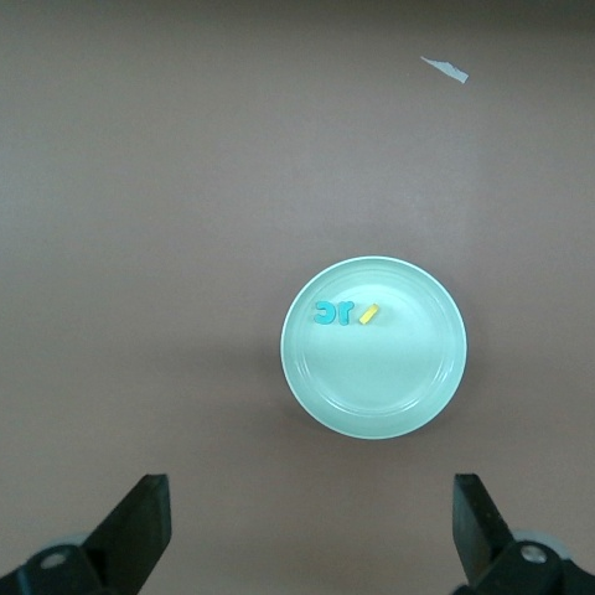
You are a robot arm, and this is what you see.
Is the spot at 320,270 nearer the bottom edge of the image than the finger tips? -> no
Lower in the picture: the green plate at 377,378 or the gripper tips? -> the gripper tips
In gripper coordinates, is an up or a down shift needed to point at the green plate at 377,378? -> down
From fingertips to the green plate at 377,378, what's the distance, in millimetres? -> 372 millimetres
